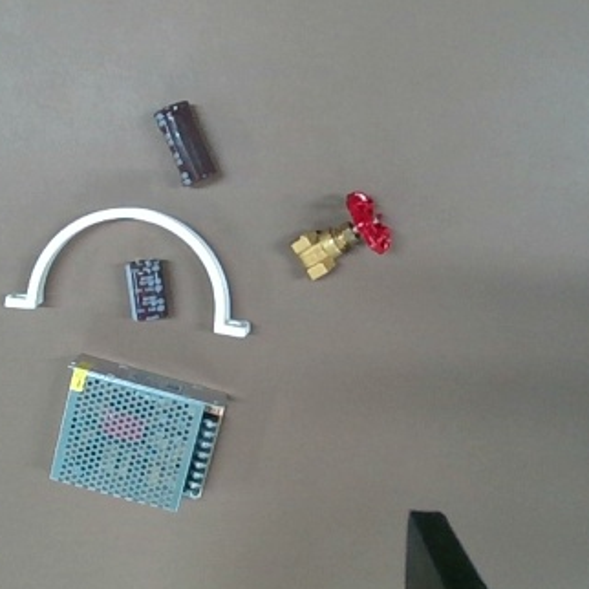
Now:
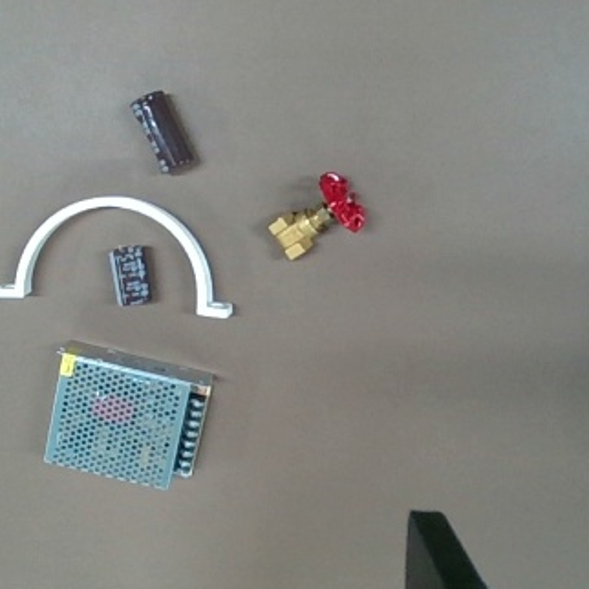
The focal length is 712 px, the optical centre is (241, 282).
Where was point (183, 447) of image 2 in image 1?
[194, 468]
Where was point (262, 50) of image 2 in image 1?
[291, 63]
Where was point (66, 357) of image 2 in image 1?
[77, 372]
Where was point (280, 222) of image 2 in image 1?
[304, 240]
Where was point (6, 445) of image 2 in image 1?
[11, 459]
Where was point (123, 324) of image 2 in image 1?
[137, 339]
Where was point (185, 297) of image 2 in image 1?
[202, 314]
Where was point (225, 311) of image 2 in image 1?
[243, 330]
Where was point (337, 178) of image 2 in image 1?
[364, 198]
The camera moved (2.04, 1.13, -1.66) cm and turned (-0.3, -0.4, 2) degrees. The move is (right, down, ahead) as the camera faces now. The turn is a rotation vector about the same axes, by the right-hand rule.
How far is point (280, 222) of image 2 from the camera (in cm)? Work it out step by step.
Match in image 1: (304, 240)
Lens distortion: small
Corrected for the turn = (304, 240) rotated by (0.3, 0.4, -2) degrees = (307, 234)
Disparity in x = 307 - 280 = 27 px
Pixels from centre = 307 - 241 = 66 px
Depth = (focal length * move right - pixels from centre * move ahead) / disparity = (712 * 2.04 - 66 * (-1.66)) / 27 = (1452.48 - (-109.56)) / 27 = 1562.04 / 27 = 57.9 cm
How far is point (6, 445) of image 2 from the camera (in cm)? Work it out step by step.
Match in image 1: (11, 459)
Lens distortion: small
Corrected for the turn = (11, 459) rotated by (0.3, 0.4, -2) degrees = (23, 462)
Disparity in x = 23 - 6 = 17 px
Pixels from centre = 23 - 241 = -218 px
Depth = (focal length * move right - pixels from centre * move ahead) / disparity = (712 * 2.04 - (-218) * (-1.66)) / 17 = (1452.48 - 361.88) / 17 = 1090.6 / 17 = 64.2 cm
